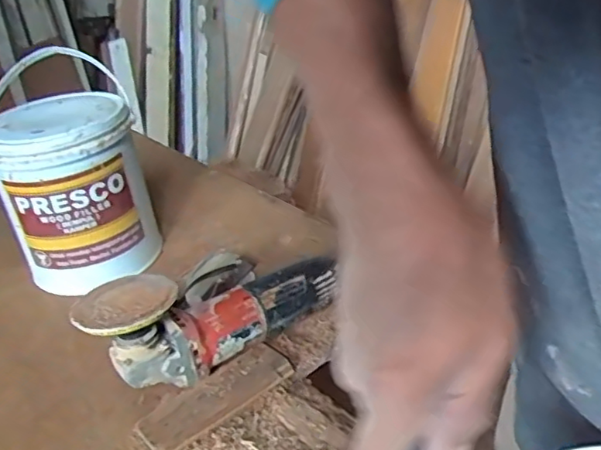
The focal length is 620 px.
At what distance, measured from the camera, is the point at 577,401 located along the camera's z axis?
0.324 metres

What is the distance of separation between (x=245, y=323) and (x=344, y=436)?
148 millimetres

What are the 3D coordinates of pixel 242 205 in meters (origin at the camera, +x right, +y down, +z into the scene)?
(-0.088, -0.030, 0.926)

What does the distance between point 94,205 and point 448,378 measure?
56.7 centimetres

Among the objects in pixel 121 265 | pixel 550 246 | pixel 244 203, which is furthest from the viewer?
pixel 244 203

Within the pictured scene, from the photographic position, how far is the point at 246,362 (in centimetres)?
61.8

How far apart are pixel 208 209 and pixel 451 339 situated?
702mm

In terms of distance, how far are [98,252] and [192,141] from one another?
2143 mm

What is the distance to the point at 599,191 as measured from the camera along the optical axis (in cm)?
21.4

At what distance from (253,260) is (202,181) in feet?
0.874

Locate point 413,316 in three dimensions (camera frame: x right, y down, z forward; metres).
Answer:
(0.044, 0.036, 0.245)

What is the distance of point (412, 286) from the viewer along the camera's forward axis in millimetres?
251

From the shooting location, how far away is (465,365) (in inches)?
9.98

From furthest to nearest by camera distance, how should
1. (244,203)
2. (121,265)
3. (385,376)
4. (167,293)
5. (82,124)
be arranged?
(244,203)
(121,265)
(82,124)
(167,293)
(385,376)

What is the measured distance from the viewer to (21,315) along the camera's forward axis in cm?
74.7

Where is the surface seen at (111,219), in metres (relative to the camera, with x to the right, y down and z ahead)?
(-0.231, -0.006, 0.748)

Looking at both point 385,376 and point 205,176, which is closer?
point 385,376

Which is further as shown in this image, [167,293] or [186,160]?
[186,160]

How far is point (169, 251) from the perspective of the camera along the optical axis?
828mm

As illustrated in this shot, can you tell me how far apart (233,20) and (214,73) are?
10.47 inches

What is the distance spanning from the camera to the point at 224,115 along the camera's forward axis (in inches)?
107.73

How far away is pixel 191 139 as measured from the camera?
2.851 m

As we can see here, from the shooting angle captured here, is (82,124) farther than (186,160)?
No
